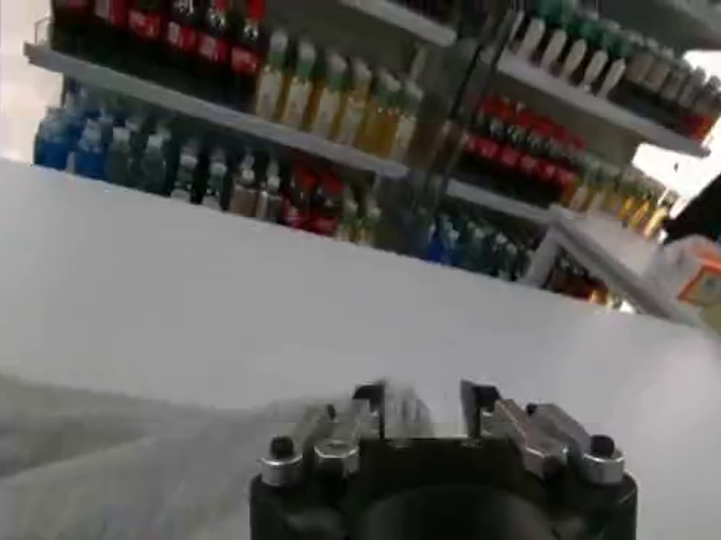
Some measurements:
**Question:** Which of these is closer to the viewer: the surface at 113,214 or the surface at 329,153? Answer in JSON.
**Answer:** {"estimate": "surface at 113,214"}

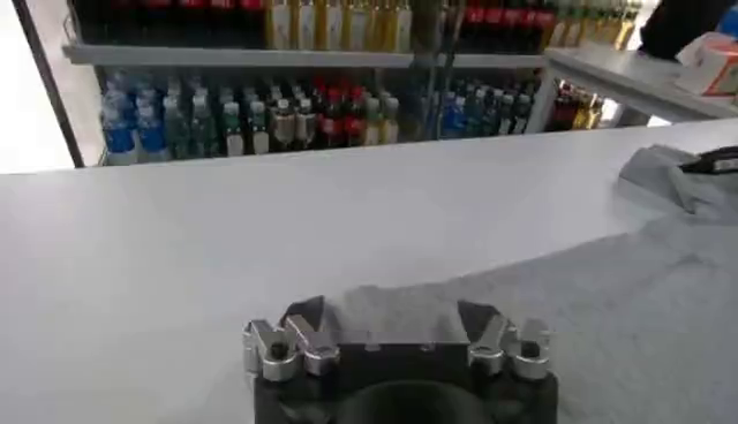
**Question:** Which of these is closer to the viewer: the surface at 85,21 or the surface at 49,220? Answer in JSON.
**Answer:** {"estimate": "surface at 49,220"}

